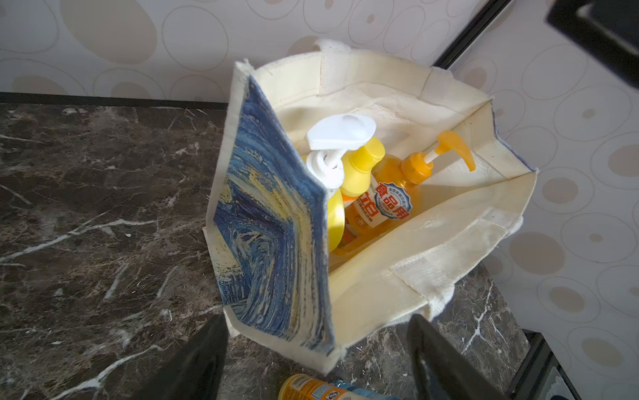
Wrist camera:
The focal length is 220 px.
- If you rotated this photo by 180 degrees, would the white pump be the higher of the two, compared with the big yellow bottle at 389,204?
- No
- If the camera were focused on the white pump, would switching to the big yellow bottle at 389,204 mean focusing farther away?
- Yes
